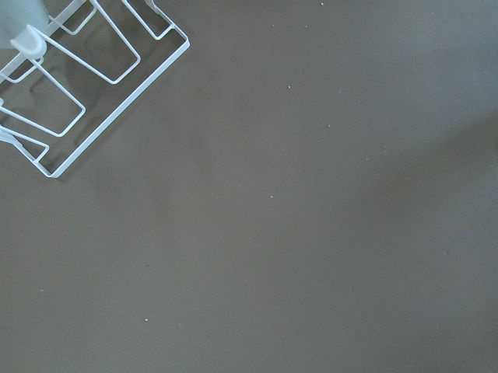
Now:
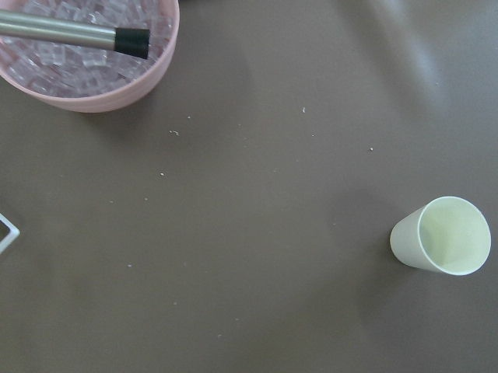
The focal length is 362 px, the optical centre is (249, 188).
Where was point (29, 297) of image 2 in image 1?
[198, 103]
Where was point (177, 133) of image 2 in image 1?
out of view
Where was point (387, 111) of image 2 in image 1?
out of view
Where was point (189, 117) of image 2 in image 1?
out of view
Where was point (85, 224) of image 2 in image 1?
[251, 44]
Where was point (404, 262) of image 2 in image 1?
out of view
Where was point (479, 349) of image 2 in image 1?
out of view
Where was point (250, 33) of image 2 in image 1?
out of view
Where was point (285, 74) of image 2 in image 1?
out of view
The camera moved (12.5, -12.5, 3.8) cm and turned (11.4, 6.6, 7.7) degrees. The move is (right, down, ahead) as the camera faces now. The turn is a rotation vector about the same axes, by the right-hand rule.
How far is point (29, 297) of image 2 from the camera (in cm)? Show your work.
Match in image 1: (198, 103)
Lens distortion: small
Without the rotation = (198, 103) rotated by (-11.4, -6.6, -7.7) degrees = (150, 186)
Parallax in x = 150 - 29 = 121 px
Pixels from centre = 150 - 249 = -99 px
Depth = (focal length · move right - pixels from centre · move ahead) / parallax = (362 · 12.5 - (-99) · 3.8) / 121 = (4525 - (-376.2)) / 121 = 4901.2 / 121 = 40.5 cm
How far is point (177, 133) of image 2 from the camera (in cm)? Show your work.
Match in image 1: out of view, so can't triangulate
Estimated depth ≈ 46.7 cm
